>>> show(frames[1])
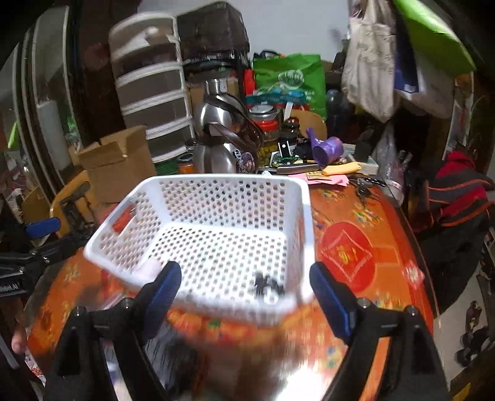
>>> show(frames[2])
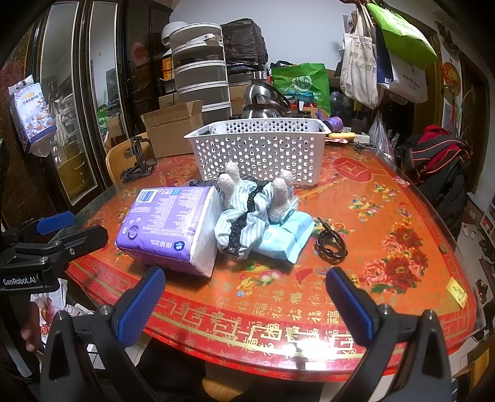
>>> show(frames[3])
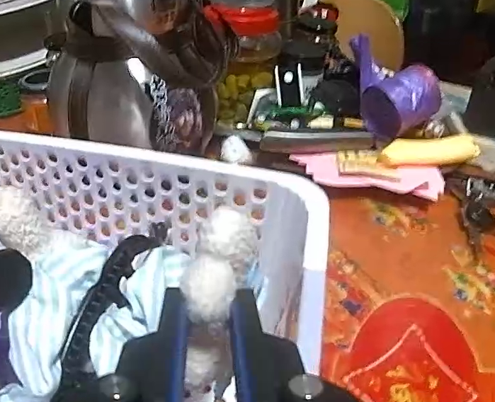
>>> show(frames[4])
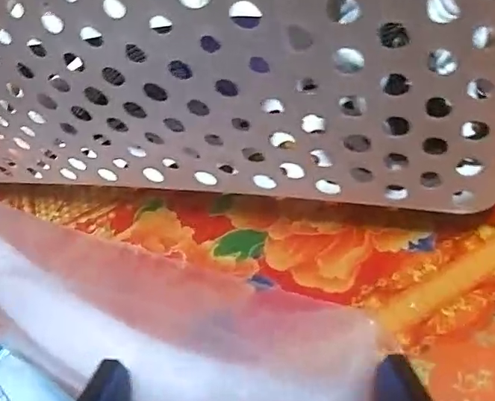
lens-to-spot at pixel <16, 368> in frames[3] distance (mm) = 126
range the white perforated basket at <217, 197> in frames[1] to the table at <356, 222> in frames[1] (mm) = 302
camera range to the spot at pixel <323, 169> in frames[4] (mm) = 148
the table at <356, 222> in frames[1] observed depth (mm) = 370
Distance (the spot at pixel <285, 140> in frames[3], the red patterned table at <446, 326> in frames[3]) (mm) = 239
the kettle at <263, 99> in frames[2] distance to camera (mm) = 545
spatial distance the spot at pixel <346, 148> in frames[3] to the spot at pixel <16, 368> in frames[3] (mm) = 398
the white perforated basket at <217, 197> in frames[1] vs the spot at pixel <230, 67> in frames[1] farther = spot at pixel <230, 67> in frames[1]
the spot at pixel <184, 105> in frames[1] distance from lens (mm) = 529
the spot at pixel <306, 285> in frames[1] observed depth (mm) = 152
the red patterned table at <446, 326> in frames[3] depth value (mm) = 319
